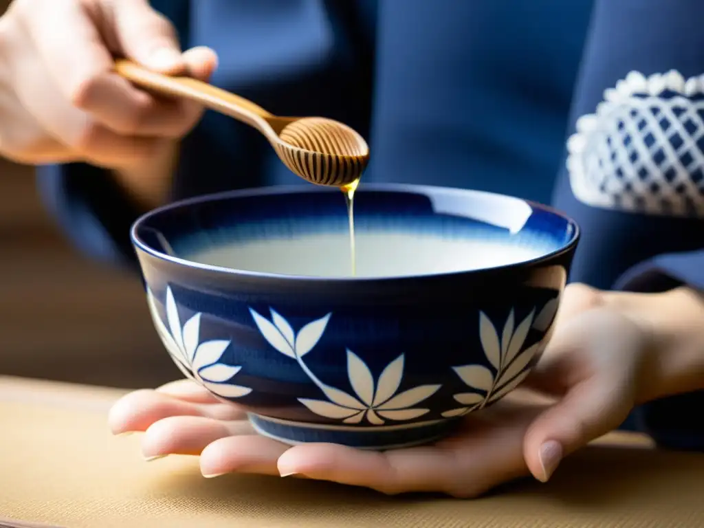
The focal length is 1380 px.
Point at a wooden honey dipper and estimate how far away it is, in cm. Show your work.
Position in the image: (284, 134)
Edges: (117, 62), (364, 168)
Size in the image = √((364 - 117)² + (168 - 62)²) = 269 px
Actual size ≈ 9.9 cm
Distance from the camera = focal length × actual size / size in the image = 1380 × 9.9 / 269 = 50.8 cm
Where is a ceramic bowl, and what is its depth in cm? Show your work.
Position in the image: (364, 325)
Edges: (149, 304), (557, 304)
Size in the image = 557 - 149 = 408 px
Actual size ≈ 12.6 cm
Distance from the camera = focal length × actual size / size in the image = 1380 × 12.6 / 408 = 42.6 cm
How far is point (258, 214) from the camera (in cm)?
52.9
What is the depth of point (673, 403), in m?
0.598
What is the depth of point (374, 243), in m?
0.545
